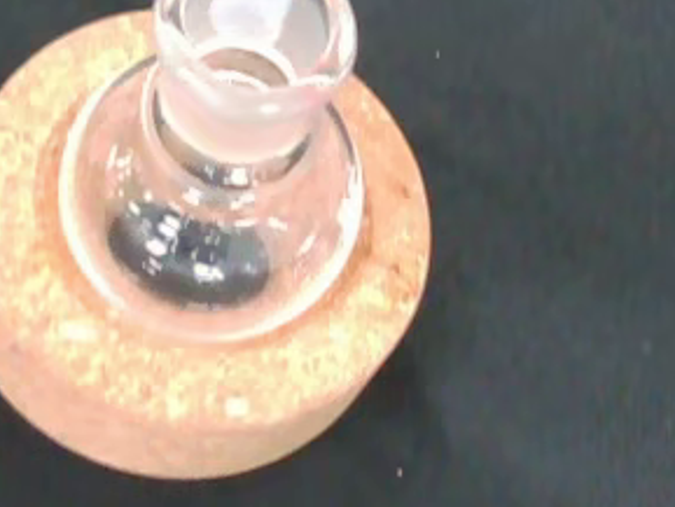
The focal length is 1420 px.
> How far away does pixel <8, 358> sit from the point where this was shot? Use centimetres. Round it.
23 centimetres
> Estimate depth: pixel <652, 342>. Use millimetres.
287 millimetres
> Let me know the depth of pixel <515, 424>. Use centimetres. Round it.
27 centimetres
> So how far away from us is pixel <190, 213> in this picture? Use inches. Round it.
9 inches
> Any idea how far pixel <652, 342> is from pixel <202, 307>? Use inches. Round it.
4 inches
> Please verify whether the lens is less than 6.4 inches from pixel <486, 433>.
Nope
